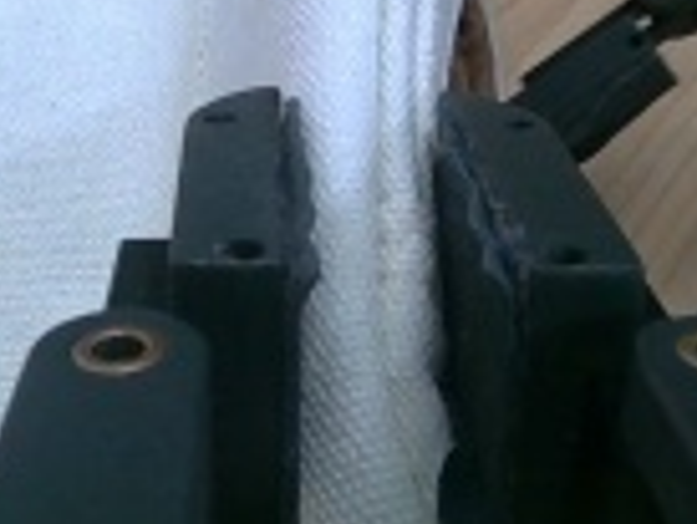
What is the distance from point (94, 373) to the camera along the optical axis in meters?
0.073

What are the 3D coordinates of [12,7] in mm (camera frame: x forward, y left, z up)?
(191, 60, 45)

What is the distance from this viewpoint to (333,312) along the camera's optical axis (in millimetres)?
102

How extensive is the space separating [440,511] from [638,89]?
0.120 meters

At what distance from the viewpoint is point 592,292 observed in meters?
0.083

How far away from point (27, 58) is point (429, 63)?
9.0 centimetres

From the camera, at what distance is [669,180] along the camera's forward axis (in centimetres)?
24.8

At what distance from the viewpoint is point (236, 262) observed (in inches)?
3.28

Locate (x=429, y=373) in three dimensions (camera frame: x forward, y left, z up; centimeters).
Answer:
(10.1, -0.7, -1.0)

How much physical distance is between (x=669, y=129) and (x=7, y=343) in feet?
0.527

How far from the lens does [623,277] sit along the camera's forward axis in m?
0.083

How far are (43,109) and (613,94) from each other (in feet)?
0.319

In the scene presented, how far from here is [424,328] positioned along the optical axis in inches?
4.04

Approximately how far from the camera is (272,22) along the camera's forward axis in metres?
0.142

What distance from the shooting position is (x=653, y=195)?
244mm

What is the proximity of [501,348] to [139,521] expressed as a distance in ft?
0.119

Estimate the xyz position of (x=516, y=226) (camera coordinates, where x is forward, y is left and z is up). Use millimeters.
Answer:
(88, -13, 3)
